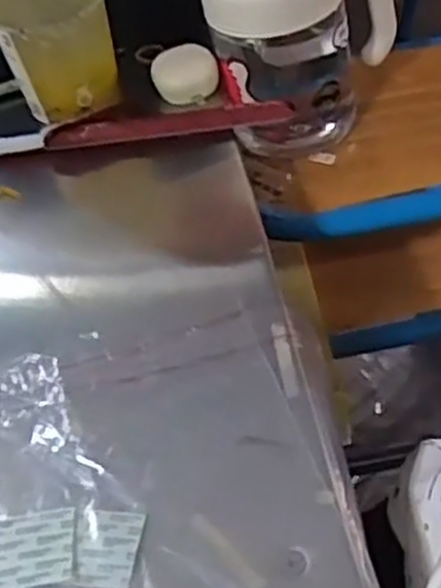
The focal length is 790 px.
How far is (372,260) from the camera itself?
0.721 meters

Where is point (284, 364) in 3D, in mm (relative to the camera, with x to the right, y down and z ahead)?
(34, 37, 412)

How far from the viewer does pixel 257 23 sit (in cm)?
51.9

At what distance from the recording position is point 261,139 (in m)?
0.616

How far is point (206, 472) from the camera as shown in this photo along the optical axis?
0.376 m

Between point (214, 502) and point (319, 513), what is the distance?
0.048 m

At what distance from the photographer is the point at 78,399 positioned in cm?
41.3

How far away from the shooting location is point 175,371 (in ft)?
1.369

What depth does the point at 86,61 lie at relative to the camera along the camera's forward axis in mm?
525

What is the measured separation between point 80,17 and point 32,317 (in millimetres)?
191

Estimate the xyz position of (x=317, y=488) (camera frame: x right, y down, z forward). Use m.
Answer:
(0.045, 0.090, 0.363)

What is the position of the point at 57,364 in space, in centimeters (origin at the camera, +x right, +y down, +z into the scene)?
(-8.6, 3.7, 43.0)

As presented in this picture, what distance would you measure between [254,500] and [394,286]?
0.377 m

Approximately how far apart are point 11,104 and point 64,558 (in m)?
0.355

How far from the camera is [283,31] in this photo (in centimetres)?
51.9

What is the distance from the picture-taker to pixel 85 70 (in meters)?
0.530
